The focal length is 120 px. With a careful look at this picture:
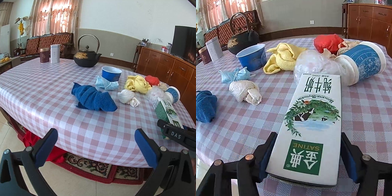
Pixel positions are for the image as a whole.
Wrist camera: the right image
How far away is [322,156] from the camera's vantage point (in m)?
0.074

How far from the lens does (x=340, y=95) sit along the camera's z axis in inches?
4.51

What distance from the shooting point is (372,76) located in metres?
0.194

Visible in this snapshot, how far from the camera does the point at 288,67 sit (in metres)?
0.226

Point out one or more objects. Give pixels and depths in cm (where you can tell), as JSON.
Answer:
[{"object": "blue bowl", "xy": [253, 56], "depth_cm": 25.9}, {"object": "milk carton", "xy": [311, 125], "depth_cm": 9.5}, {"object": "light blue face mask", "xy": [235, 75], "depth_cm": 23.3}, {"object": "blue-and-white cup", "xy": [364, 62], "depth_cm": 14.9}, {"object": "crumpled clear plastic wad", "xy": [315, 65]}, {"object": "white crumpled wad", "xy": [244, 92], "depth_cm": 17.6}]

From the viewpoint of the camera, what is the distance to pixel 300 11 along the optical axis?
1.948 meters

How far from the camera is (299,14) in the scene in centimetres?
199.9

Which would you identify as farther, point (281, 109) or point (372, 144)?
point (281, 109)

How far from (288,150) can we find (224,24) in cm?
305.1

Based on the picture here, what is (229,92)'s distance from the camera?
235 mm

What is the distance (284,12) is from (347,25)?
1.314 metres

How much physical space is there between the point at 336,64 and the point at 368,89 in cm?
7.4

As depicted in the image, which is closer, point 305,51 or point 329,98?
point 329,98

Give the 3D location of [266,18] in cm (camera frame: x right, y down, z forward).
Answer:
(-65.7, -175.6, 206.8)

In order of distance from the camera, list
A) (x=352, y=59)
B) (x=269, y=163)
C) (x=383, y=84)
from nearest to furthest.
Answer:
(x=269, y=163)
(x=352, y=59)
(x=383, y=84)

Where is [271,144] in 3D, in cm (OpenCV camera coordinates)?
(-2.0, 3.9, 9.1)

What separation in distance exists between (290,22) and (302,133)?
8.701ft

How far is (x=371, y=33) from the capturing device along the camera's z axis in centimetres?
104.0
